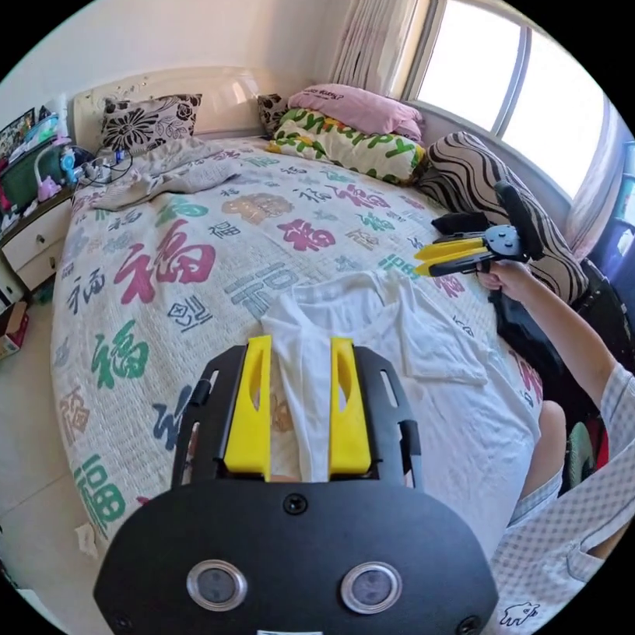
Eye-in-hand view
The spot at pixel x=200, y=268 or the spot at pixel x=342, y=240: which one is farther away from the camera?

The spot at pixel x=342, y=240

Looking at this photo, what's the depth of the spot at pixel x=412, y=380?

307 millimetres

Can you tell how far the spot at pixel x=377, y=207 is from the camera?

693 millimetres

